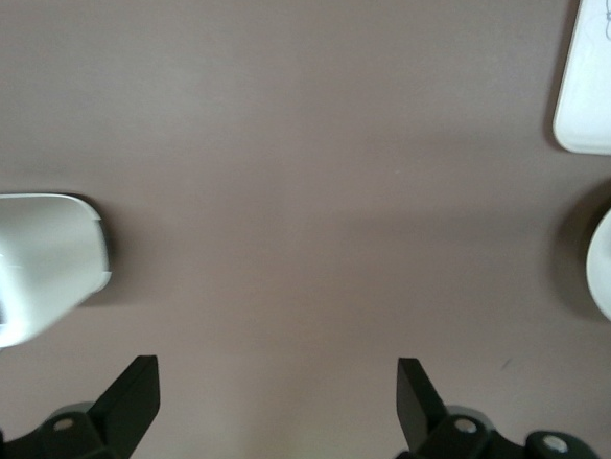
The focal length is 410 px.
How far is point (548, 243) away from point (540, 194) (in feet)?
0.216

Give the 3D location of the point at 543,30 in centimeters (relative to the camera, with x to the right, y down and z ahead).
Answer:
(26.5, -22.1, 44.7)

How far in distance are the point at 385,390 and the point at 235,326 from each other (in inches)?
9.24

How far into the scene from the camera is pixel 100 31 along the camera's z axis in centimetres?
45.8

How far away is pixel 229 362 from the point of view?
0.576 meters

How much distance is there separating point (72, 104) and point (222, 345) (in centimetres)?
36.5

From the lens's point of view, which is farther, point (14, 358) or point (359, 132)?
point (14, 358)

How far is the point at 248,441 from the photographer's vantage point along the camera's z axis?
24.19 inches

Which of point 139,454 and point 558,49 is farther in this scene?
point 139,454

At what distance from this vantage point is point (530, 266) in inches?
20.66

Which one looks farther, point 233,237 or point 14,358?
point 14,358

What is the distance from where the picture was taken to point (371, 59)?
46.0 cm

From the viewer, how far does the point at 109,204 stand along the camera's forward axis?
51.6 centimetres

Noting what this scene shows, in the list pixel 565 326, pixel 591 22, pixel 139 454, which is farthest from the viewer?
pixel 139 454

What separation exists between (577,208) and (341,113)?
318 mm

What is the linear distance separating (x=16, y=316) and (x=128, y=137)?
232mm

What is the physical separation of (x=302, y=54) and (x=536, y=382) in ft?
1.781

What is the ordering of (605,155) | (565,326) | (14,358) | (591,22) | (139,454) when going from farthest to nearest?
(139,454), (14,358), (565,326), (605,155), (591,22)

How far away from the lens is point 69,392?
599 millimetres

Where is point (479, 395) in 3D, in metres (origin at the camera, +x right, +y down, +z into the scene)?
(0.251, 0.239, 0.580)

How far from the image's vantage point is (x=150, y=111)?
18.98 inches

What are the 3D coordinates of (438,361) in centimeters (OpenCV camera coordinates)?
(18.6, 18.4, 56.6)

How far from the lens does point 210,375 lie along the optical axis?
1.913 feet
